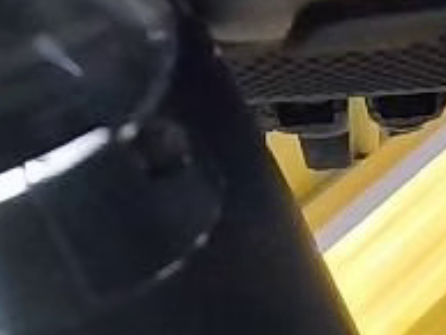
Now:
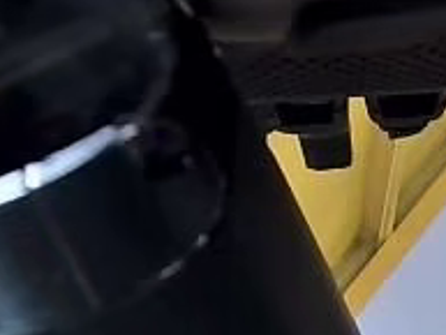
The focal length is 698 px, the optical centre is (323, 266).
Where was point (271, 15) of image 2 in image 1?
on the gripper
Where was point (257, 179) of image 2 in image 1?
on the gripper
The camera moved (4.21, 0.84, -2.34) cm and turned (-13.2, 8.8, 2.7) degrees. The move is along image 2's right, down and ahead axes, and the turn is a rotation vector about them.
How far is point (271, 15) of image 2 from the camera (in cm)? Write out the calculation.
Match in image 1: it moves with the camera, so can't triangulate
Depth ~ 6.0 cm
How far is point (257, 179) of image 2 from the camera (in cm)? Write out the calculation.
Match in image 1: it moves with the camera, so can't triangulate
Depth ~ 6.2 cm
